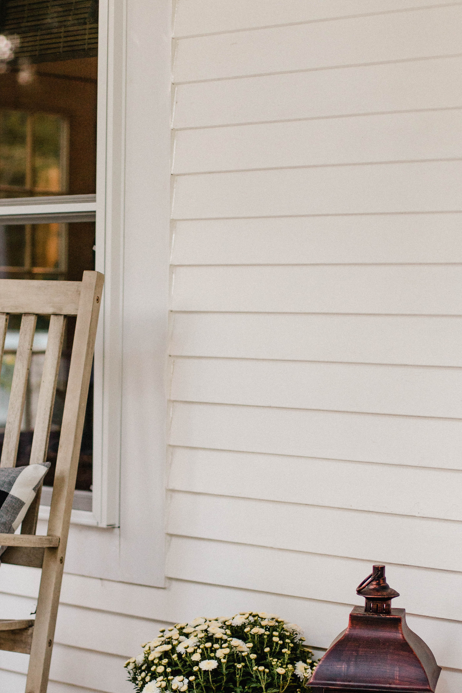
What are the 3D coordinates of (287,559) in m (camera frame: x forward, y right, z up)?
(2.78, 0.13, -0.49)

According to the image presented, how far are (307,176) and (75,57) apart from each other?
0.84 meters

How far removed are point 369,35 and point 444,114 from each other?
27 centimetres

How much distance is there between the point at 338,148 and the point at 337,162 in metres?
0.03

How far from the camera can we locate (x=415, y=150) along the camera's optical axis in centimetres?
262

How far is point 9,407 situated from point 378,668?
1.11m

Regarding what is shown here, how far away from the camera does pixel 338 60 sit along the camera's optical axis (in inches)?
108

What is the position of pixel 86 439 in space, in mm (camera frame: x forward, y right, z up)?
(3213, -385, -248)

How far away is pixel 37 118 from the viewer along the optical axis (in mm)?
3327

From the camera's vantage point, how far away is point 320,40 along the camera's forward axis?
9.08 ft

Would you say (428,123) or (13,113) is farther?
(13,113)

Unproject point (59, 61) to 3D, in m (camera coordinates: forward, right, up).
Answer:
(3.29, -0.46, 0.76)

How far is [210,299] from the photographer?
2.92 m

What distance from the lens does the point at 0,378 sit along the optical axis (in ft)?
10.6

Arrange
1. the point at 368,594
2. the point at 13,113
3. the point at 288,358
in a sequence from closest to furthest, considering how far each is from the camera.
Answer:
the point at 368,594 < the point at 288,358 < the point at 13,113

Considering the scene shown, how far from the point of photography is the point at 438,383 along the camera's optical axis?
2569 mm

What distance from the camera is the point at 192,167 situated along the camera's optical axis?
2.96 m

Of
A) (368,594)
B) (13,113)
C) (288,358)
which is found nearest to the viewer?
(368,594)

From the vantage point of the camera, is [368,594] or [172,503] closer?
[368,594]

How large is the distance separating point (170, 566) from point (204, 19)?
4.36ft

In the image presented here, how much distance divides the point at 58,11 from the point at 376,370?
1379mm

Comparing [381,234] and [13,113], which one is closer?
[381,234]

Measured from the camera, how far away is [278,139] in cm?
282
